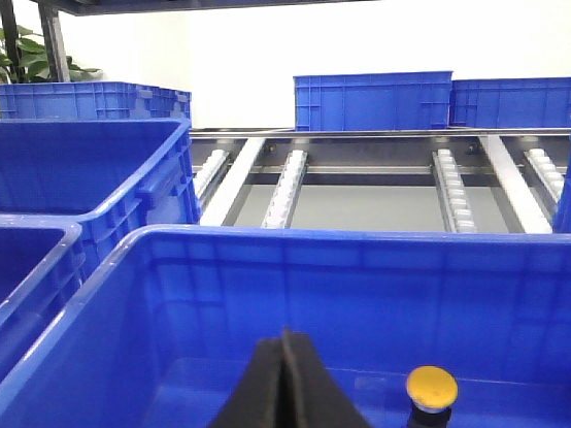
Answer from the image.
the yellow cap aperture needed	3.8 centimetres
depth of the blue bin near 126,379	44.9 centimetres
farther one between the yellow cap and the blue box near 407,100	The blue box
